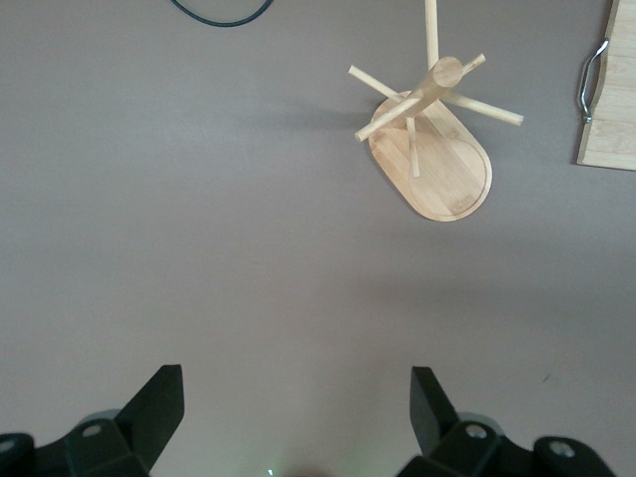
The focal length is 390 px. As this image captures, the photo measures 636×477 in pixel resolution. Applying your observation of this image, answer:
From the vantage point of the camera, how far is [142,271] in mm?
656

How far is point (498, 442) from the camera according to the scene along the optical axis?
10.0 centimetres

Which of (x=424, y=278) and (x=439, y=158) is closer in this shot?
(x=439, y=158)

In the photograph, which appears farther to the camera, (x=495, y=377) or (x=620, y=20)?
(x=495, y=377)

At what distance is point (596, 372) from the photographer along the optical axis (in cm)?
64.6

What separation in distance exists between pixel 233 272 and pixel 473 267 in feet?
1.302

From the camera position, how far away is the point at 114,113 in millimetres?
617

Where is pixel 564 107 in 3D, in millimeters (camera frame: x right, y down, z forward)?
(375, -200, 583)

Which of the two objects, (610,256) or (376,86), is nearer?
(376,86)

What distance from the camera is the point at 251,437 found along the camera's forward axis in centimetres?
69.6

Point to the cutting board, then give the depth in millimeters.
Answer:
[613,98], 562 millimeters

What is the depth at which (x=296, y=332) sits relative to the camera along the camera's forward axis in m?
0.660

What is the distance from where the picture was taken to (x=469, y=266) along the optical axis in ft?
2.060

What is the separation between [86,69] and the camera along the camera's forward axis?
0.608 m

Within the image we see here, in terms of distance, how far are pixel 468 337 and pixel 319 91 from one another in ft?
1.543

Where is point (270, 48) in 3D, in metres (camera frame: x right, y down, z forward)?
(-0.073, -0.290, 0.591)

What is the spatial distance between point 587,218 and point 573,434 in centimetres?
38.2

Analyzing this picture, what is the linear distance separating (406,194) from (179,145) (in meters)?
0.370

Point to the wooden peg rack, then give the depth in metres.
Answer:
(432,150), 0.592 metres
